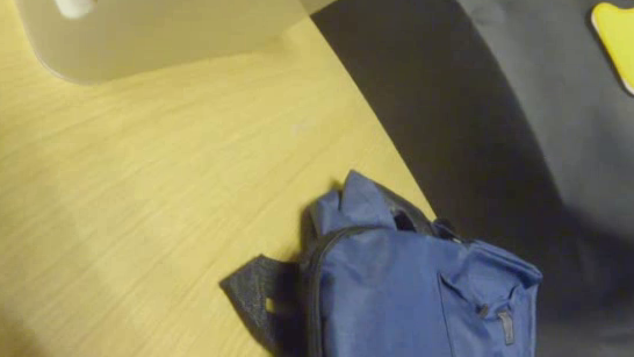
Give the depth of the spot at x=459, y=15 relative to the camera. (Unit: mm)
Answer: 414
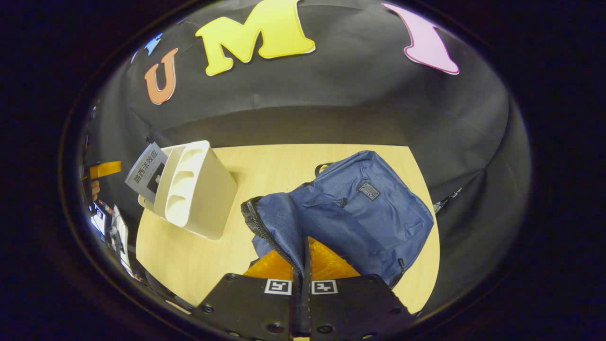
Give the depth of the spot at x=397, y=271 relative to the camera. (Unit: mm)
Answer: 193
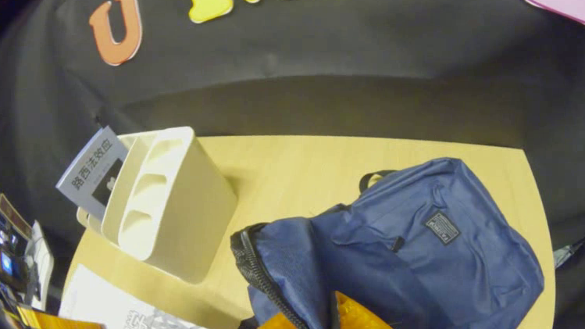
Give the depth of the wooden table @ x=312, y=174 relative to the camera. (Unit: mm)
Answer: 466
